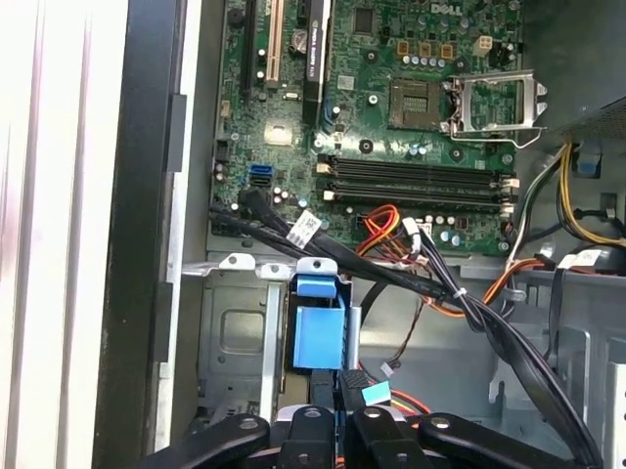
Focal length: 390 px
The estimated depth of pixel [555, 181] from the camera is 325 millimeters.
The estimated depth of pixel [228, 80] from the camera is 309 millimeters.
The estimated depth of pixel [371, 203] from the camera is 306 millimeters.
